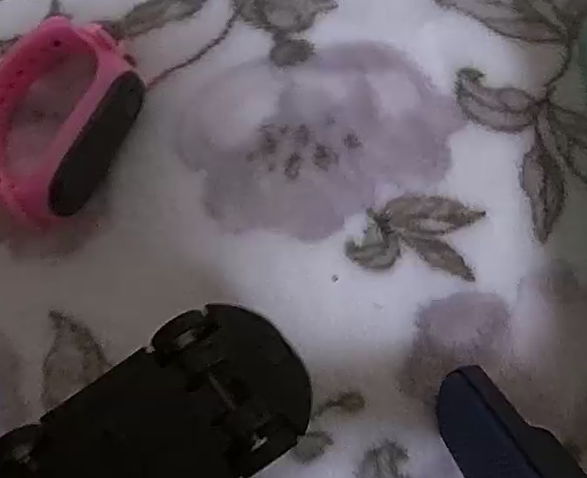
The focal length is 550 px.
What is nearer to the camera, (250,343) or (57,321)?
(250,343)

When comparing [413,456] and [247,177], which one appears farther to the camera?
[247,177]

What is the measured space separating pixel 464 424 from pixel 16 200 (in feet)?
0.388

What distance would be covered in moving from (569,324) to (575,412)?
0.022m

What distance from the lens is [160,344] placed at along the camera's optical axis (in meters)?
0.105

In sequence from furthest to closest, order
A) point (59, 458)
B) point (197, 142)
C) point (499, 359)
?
point (197, 142) > point (499, 359) > point (59, 458)

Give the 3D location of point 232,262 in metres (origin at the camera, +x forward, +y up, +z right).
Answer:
(0.134, -0.006, -0.015)

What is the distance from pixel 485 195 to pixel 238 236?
65 millimetres

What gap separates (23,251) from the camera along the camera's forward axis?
5.48 inches

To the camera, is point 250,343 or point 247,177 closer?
point 250,343

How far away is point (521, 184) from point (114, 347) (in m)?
0.112

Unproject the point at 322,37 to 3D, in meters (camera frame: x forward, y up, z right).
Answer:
(0.153, 0.059, 0.010)

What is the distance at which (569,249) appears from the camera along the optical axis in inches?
5.06

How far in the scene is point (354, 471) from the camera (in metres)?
0.116

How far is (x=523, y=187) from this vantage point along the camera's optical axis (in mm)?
135

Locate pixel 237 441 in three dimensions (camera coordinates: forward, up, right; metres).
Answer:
(0.099, -0.039, -0.010)

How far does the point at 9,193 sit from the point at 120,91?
0.041 m

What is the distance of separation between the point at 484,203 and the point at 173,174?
82 millimetres

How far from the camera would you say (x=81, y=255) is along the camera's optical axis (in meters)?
0.138

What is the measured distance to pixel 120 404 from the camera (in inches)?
3.97

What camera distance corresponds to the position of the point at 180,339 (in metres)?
0.105

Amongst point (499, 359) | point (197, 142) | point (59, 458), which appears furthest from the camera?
point (197, 142)

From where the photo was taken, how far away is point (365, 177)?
139mm
